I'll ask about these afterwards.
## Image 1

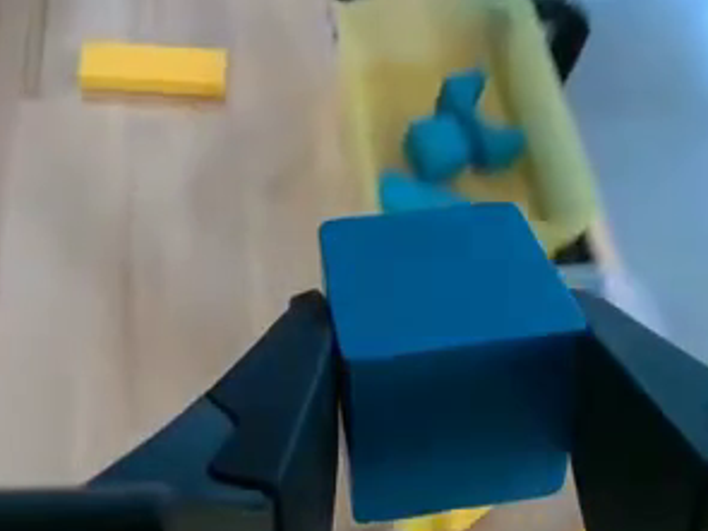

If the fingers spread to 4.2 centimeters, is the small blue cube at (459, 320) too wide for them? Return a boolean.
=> false
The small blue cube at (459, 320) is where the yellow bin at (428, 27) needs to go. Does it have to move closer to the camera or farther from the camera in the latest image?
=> closer
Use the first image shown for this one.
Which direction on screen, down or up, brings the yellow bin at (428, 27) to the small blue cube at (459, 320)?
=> down
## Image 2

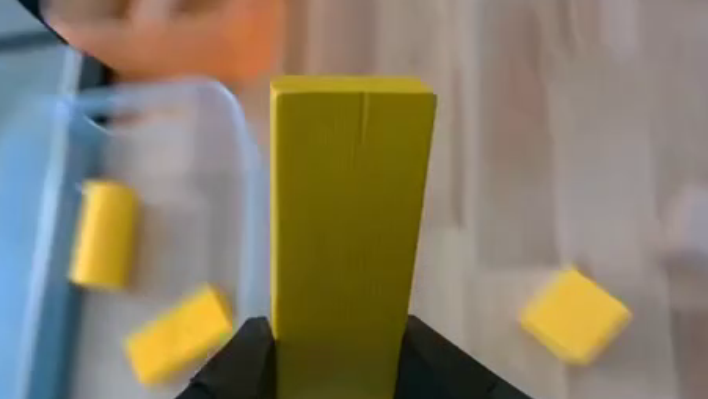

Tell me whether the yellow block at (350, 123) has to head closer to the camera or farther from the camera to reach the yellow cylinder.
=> farther
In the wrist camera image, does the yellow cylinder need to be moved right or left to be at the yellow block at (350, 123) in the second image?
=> right
